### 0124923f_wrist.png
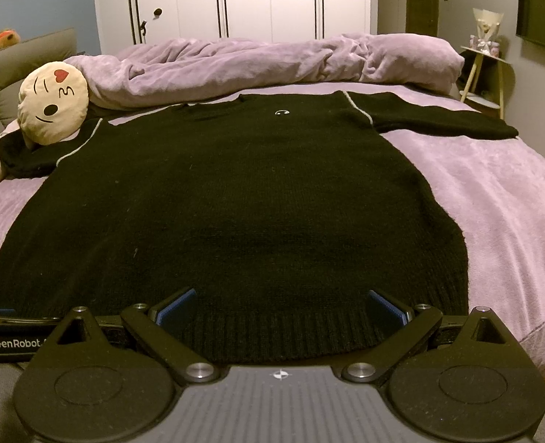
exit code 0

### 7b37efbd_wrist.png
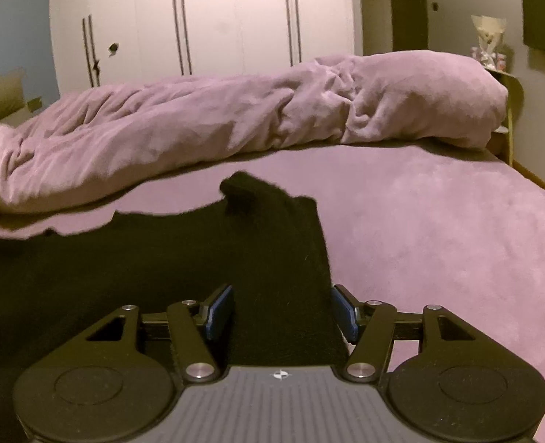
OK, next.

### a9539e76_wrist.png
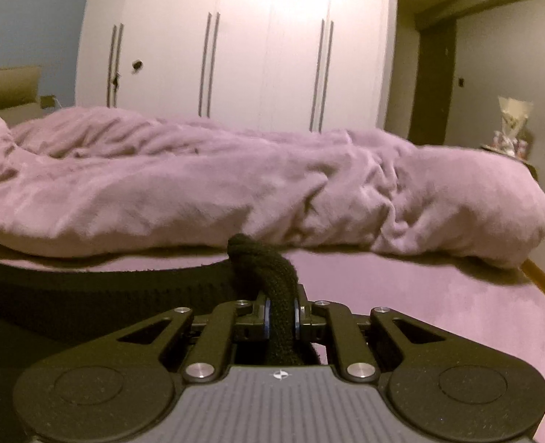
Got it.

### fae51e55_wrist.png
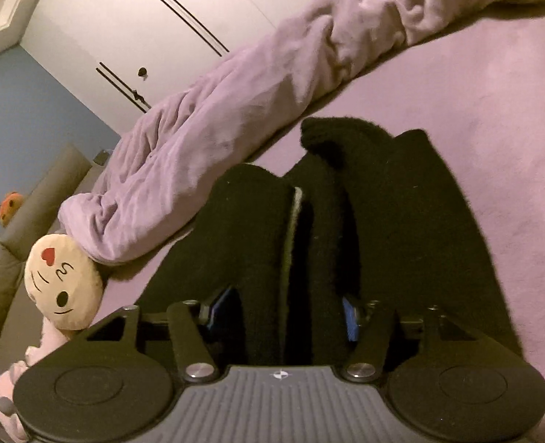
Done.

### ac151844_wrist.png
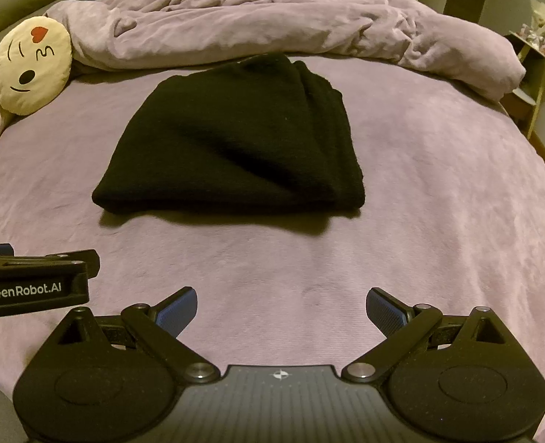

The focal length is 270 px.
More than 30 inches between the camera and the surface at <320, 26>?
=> no
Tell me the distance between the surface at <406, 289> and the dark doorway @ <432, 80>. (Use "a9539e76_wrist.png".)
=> ~131.9 inches
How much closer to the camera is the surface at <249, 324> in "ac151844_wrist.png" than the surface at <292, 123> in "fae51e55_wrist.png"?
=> 7.2 inches
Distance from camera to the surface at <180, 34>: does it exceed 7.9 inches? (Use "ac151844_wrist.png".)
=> yes
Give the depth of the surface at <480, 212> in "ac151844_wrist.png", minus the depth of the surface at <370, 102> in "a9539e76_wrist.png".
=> -55.7 inches
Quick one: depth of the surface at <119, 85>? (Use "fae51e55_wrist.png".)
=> ~70.2 inches
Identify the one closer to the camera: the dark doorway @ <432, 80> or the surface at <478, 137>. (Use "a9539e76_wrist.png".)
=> the surface at <478, 137>
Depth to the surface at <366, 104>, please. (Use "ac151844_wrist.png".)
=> ~16.3 inches
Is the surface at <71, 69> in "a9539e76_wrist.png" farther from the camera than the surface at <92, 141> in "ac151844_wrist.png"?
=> yes
